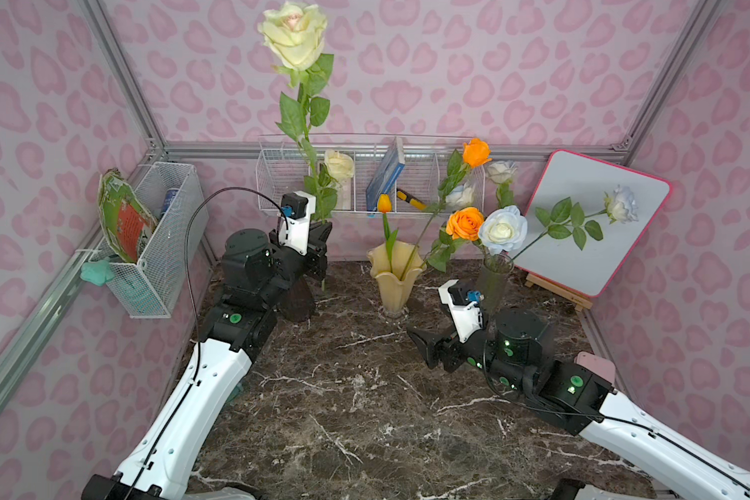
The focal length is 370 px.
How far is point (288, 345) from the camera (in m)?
1.032
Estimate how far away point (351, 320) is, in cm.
108.3
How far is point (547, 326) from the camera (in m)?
0.478
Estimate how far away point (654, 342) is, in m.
0.920
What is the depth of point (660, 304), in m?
0.914
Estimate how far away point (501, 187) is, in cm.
90.7
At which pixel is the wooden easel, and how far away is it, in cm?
(580, 302), 107.3 cm
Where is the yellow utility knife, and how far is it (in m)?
(405, 195), 0.997 m
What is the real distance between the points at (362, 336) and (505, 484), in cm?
49.0
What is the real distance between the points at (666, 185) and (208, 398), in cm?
103.7
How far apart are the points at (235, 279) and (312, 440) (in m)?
0.517
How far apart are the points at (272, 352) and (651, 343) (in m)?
0.972
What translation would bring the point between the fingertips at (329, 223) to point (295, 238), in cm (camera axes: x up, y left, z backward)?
-3.9, 4.3, 8.9
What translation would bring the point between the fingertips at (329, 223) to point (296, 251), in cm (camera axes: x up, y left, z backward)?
-5.8, 4.2, 8.1
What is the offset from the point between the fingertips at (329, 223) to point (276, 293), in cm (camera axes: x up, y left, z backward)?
-12.4, 6.6, 11.3
